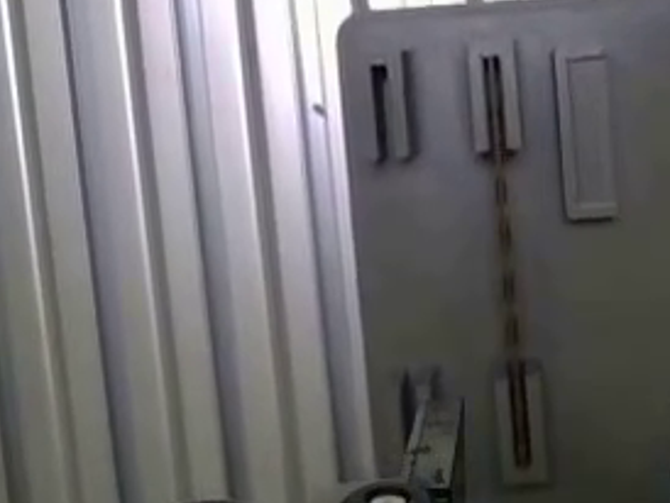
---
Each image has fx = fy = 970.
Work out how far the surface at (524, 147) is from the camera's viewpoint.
31.8 centimeters
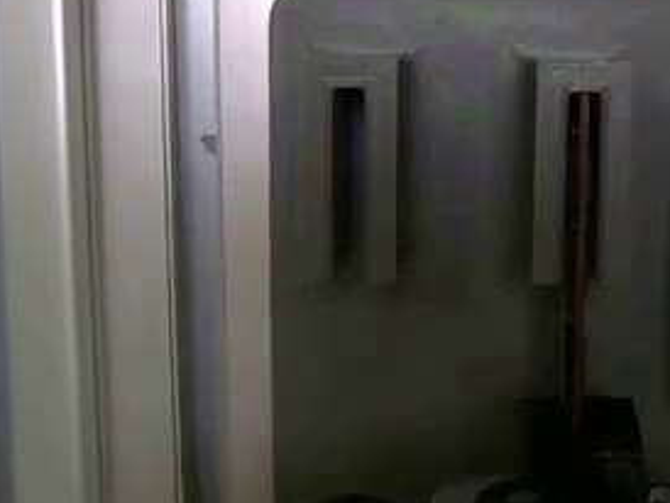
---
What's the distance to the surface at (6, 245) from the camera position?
18.8 centimeters
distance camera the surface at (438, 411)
17.4 centimeters
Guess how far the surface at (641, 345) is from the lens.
16.6 centimeters
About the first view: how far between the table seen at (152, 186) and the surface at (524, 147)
13.1 centimeters
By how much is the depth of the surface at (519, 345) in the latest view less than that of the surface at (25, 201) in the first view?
18.9 centimeters
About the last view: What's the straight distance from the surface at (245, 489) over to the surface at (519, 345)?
6.0 centimeters
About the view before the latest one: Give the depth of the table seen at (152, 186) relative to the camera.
35.2 centimeters
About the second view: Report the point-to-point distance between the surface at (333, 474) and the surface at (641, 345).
6.0 centimeters
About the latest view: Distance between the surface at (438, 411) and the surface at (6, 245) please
8.5 centimeters
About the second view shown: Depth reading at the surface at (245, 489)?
19.1 centimeters
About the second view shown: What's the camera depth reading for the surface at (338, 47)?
15.9 centimeters
